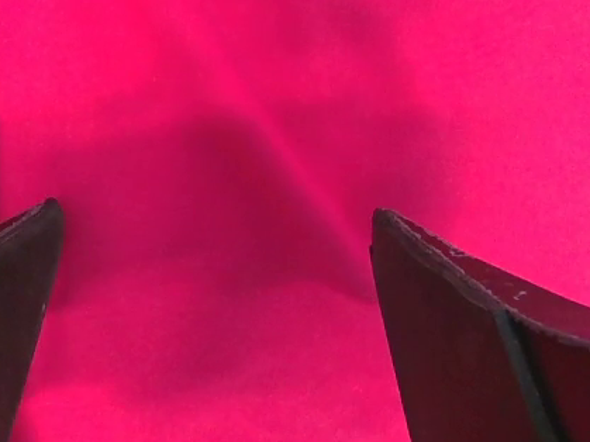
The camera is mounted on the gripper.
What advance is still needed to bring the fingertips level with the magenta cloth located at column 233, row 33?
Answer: Approximately 0.042 m
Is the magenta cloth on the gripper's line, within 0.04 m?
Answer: Yes
